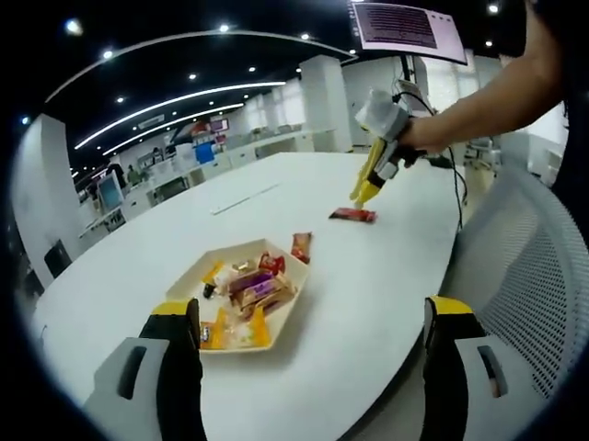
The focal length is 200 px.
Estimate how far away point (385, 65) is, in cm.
332.1
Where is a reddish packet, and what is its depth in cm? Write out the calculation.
Position in the image: (342, 213)
Opposite edges: (333, 212), (376, 217)
Apparent span = sqrt((376 - 333)^2 + (217 - 212)^2) = 43 px
Physical span: about 9.1 cm
Depth = focal length * physical span / apparent span = 200 * 9.1 / 43 = 42.3 cm
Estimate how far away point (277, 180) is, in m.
0.74
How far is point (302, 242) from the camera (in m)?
0.33
